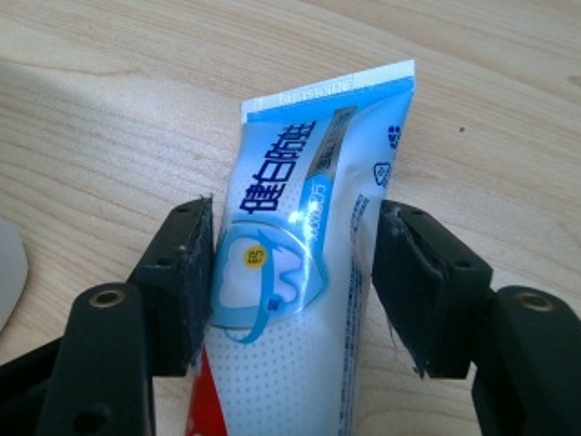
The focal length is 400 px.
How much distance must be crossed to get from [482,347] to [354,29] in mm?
131

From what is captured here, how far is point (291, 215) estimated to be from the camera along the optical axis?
0.079 m

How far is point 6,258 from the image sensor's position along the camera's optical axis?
0.101 meters

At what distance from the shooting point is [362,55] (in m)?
0.155

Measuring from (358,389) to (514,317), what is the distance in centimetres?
6.4

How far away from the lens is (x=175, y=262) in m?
0.072

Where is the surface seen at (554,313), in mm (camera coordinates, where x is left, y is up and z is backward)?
(-43, -16, -67)

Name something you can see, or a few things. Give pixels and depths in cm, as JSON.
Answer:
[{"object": "toothpaste tube", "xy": [305, 264], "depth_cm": 7.5}]

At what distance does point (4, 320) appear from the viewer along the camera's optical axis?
10.7 cm

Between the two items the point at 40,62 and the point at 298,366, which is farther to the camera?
the point at 40,62

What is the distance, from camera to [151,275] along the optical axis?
7.1 centimetres

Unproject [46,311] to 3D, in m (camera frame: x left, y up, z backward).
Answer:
(0.074, -0.028, -0.114)

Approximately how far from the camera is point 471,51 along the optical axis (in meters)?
0.161

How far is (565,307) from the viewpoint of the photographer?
0.069 meters

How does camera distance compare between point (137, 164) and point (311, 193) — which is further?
point (137, 164)

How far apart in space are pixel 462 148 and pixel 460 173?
1.0 centimetres

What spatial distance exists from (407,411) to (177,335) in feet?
0.257

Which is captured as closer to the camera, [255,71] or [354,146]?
[354,146]
